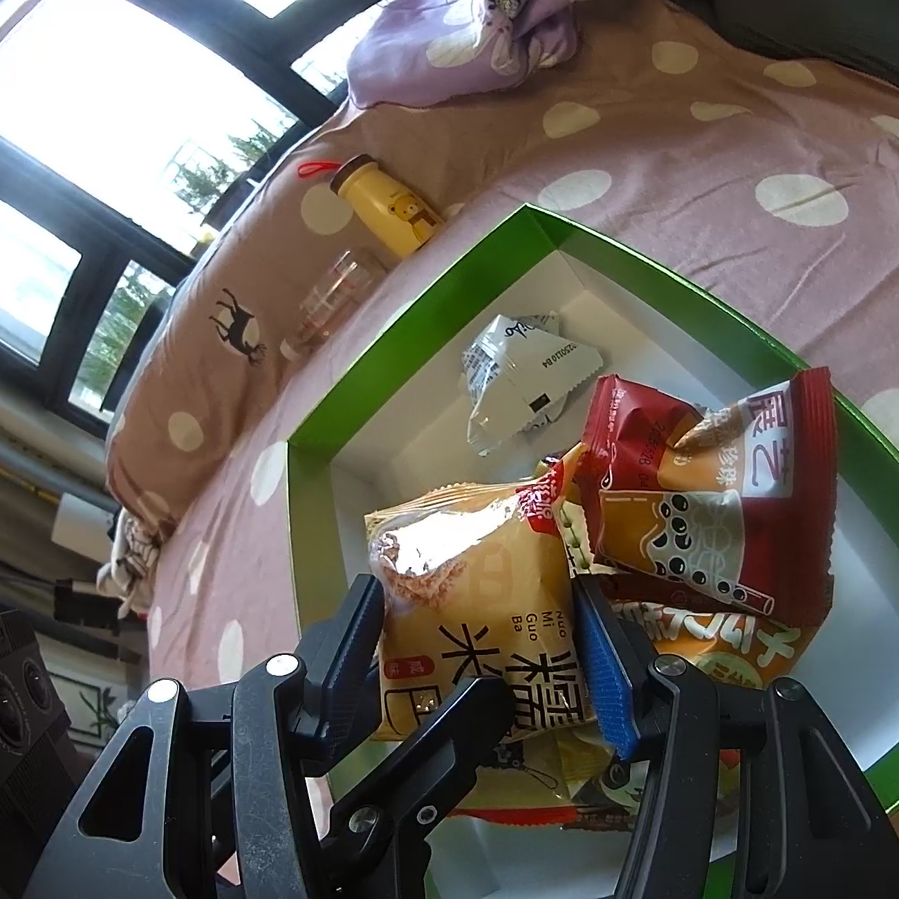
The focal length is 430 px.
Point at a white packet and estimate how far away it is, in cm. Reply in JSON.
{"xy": [520, 366], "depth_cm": 19.7}
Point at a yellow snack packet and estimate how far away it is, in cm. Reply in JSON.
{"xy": [470, 563], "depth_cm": 11.1}
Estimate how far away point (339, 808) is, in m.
0.068
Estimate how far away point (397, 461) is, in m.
0.289
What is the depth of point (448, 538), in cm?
11.9
